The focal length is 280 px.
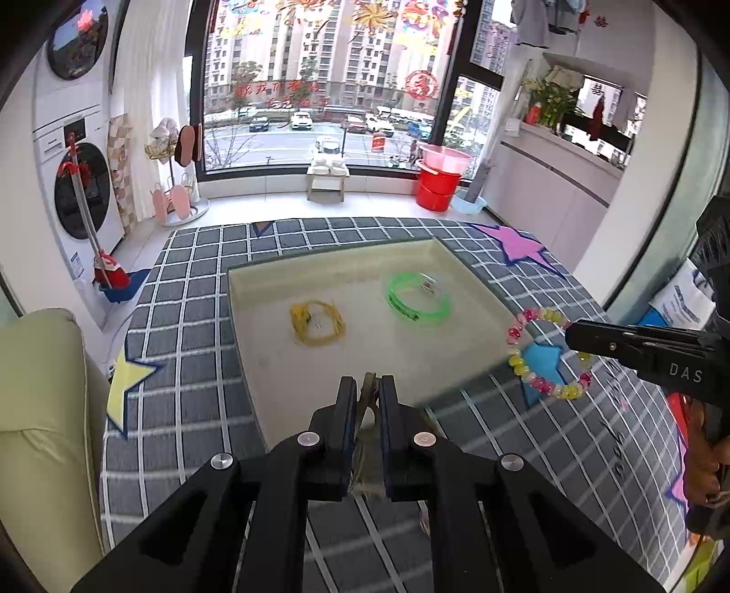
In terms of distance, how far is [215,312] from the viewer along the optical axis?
27.4 cm

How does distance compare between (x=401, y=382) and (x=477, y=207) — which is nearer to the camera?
(x=401, y=382)

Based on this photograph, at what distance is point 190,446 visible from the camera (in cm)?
17.2

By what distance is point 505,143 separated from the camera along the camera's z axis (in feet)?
5.596

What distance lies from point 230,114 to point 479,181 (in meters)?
1.903

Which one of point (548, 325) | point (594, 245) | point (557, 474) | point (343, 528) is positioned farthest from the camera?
point (594, 245)

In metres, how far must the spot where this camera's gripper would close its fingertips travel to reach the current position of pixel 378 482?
0.106

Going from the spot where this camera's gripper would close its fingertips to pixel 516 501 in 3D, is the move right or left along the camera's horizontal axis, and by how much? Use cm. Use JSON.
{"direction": "right", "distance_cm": 3.6}

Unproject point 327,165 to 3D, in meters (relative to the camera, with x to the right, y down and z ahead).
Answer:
(-0.263, -0.961, 1.657)

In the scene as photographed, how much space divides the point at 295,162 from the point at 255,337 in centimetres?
190.4

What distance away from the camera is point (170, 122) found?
1030 mm

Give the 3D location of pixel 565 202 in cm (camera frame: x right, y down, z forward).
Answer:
(122.6, -67.9, 133.0)

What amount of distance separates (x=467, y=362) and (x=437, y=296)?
91 mm

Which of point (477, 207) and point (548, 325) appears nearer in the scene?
point (548, 325)

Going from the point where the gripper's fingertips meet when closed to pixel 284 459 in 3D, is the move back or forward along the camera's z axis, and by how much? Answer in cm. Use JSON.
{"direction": "back", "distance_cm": 6.3}

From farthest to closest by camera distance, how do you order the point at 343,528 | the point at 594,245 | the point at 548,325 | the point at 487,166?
the point at 487,166 → the point at 594,245 → the point at 548,325 → the point at 343,528

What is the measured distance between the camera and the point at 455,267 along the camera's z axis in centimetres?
37.2

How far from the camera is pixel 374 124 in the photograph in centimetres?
170.1

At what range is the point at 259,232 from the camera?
396mm

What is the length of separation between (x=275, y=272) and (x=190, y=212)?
5.279ft

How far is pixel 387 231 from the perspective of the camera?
1.473 feet

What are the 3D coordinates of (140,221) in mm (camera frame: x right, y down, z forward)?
(-1523, -602, 1353)

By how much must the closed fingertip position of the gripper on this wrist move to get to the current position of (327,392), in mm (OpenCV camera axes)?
(-34, 33, 99)

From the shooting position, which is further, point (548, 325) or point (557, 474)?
point (548, 325)

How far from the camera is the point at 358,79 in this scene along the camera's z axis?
1419 millimetres

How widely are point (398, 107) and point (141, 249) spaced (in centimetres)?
192.2

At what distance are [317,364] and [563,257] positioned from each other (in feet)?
5.807
